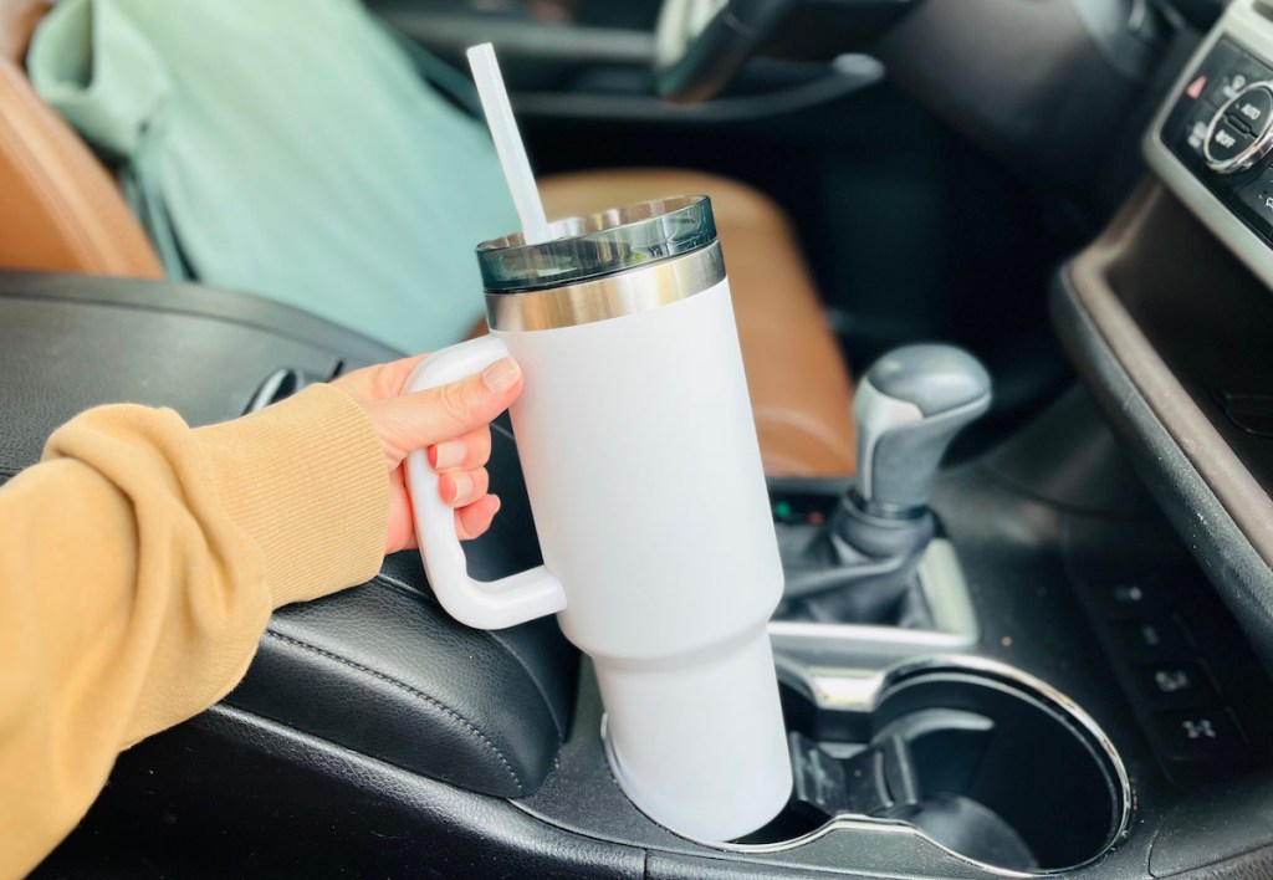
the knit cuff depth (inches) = 23.4
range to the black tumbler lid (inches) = 21.1
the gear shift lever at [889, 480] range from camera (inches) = 31.3
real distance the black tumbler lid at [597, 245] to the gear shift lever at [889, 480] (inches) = 12.4
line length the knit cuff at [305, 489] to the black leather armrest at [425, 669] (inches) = 4.0
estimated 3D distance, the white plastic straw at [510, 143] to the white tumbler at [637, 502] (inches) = 5.9
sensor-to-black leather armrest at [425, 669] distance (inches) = 25.2
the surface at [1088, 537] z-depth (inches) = 35.1
